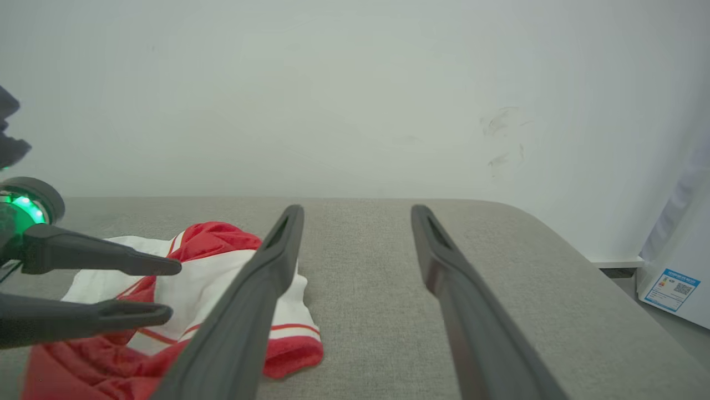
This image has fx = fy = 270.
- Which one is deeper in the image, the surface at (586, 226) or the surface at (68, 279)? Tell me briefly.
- The surface at (586, 226).
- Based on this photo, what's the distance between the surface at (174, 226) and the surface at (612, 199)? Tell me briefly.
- Roughly 99.1 cm in a straight line.
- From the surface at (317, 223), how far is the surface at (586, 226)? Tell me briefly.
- Approximately 76.9 cm.
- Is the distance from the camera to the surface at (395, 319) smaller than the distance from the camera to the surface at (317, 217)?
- yep
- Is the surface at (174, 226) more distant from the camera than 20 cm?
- yep
